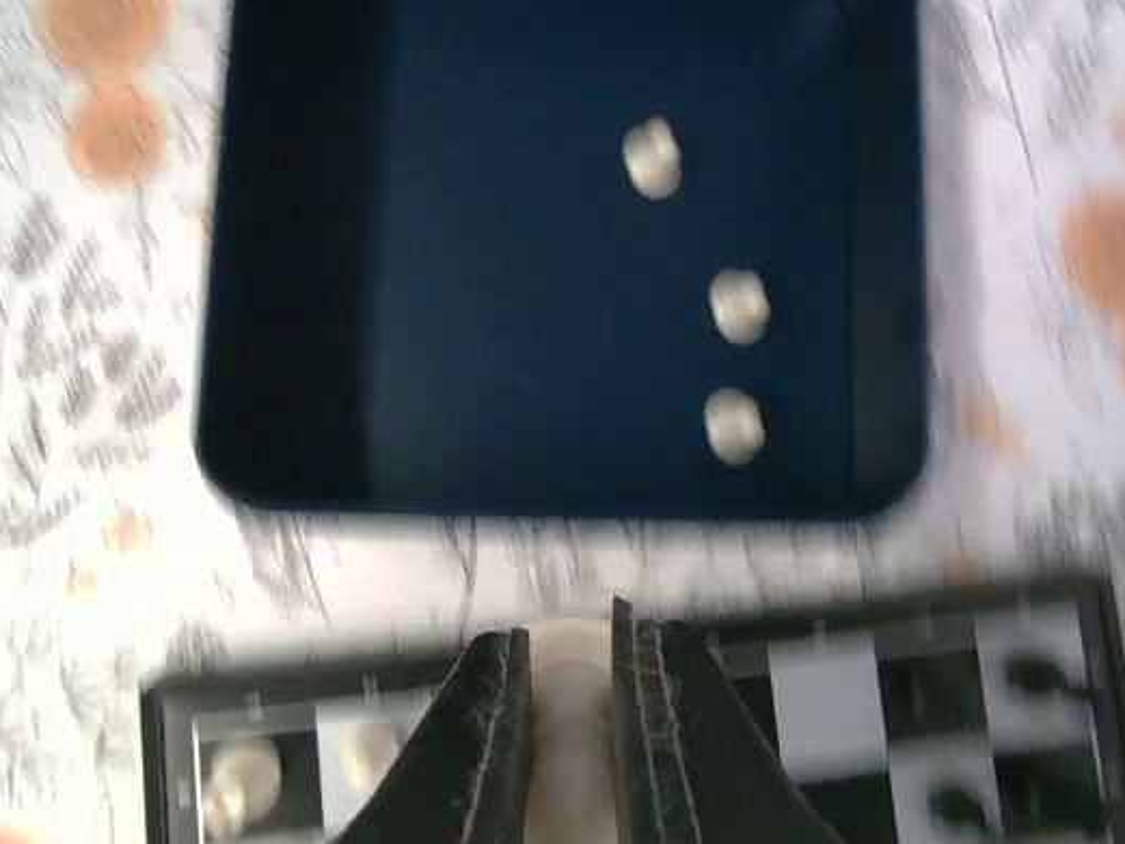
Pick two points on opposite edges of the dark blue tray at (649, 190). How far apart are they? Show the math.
True size ≈ 18.7 cm
Opposite edges: (220, 160), (920, 210)
Size in pixels = √((920 − 220)² + (210 − 160)²) = 702 px
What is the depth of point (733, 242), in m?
0.29
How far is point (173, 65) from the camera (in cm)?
28.7
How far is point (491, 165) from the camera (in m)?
0.29
